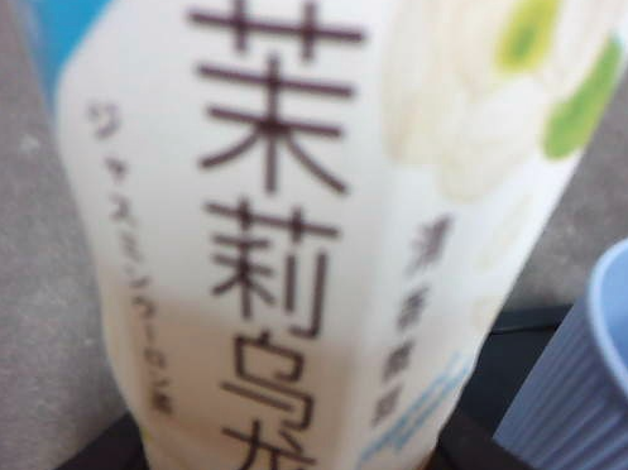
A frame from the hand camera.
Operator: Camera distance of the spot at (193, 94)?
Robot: The depth is 1.7 inches.
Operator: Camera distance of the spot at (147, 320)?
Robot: The depth is 2.4 inches.
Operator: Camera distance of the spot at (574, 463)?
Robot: The depth is 6.4 inches.
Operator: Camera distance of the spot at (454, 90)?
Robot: The depth is 1.7 inches.
